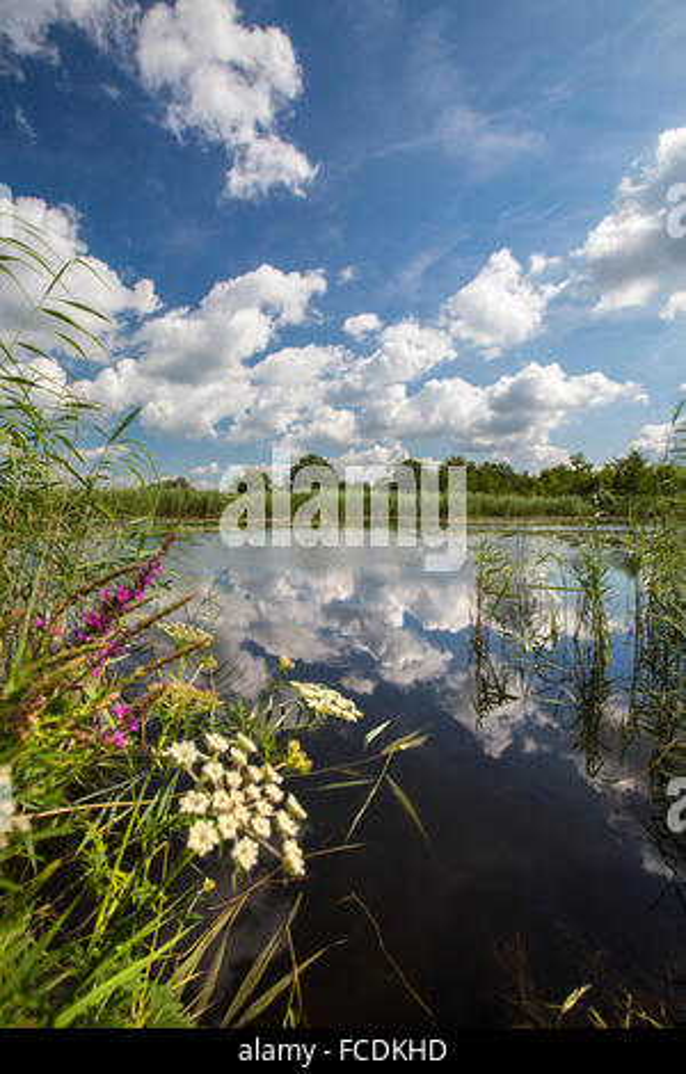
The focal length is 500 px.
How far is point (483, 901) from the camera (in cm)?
41.5
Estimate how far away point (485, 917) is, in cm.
40.9
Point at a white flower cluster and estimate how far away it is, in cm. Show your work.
Location: (238, 803)
Opposite edges: (186, 741), (300, 874)
Size in the image = sqrt((300 - 186)**2 + (874 - 741)**2) = 175 px
Actual size ~ 12.0 cm
Distance from the camera = focal length * actual size / size in the image = 500 * 12.0 / 175 = 34.3 cm
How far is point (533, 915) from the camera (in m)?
0.41
